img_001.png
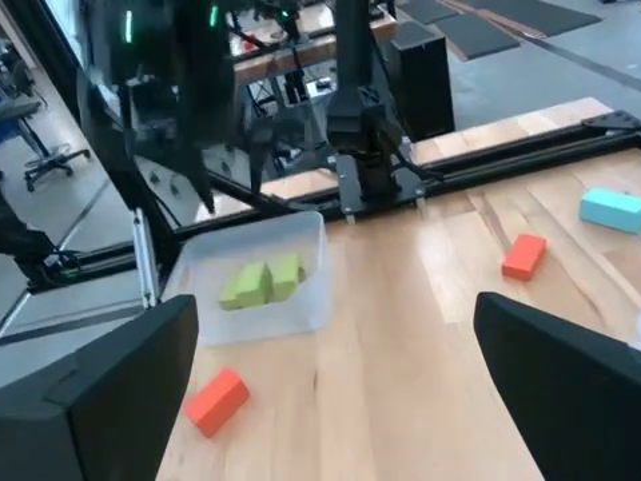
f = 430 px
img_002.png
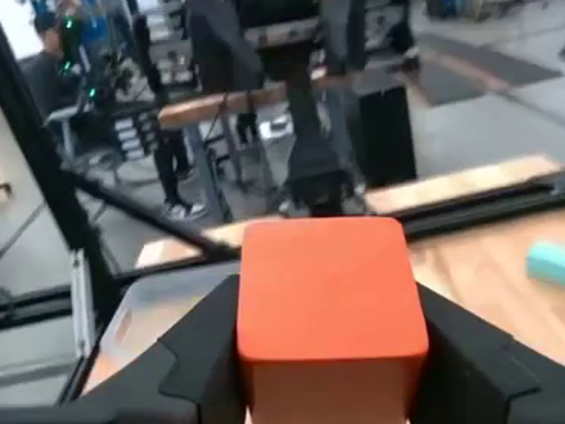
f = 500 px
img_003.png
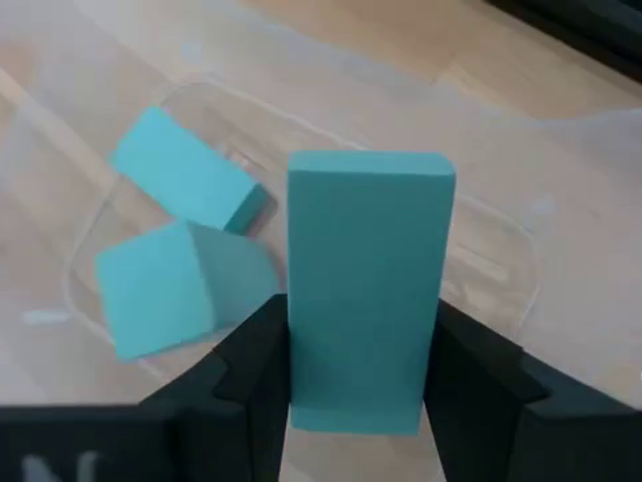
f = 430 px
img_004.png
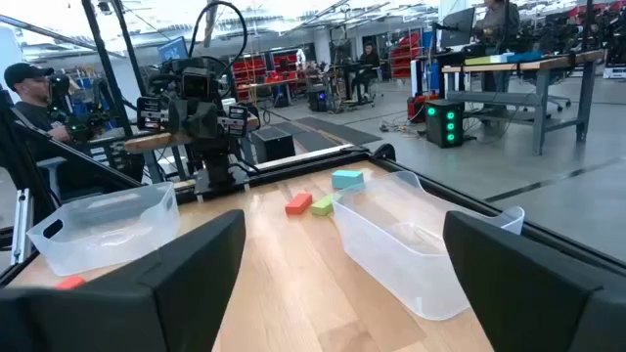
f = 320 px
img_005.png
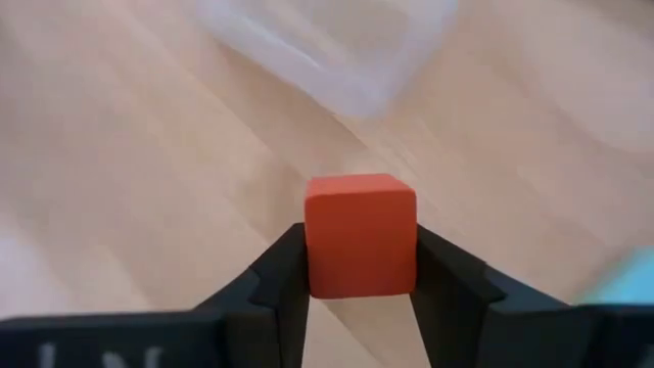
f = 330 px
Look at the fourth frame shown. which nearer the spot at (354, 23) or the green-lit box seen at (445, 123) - the green-lit box seen at (445, 123)
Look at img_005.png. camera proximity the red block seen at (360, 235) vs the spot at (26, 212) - the red block seen at (360, 235)
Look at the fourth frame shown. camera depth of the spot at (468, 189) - 2.482 m
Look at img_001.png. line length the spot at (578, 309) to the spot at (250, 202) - 0.441 m
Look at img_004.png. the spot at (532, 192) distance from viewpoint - 2.271 m
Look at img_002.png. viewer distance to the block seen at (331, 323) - 0.076 m
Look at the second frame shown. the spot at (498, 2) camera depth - 5.608 m
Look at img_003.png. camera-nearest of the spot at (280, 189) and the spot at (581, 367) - the spot at (581, 367)
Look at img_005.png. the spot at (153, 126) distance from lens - 0.264 m
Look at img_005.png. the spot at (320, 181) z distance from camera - 0.108 m
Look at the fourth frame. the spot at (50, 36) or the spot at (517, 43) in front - the spot at (517, 43)
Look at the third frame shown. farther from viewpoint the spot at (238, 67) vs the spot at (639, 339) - the spot at (238, 67)
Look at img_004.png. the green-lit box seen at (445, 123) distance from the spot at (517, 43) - 1.087 m
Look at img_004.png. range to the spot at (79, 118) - 1.864 m
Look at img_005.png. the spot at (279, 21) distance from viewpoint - 0.261 m
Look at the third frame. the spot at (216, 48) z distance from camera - 0.181 m
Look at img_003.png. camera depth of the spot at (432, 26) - 0.165 m
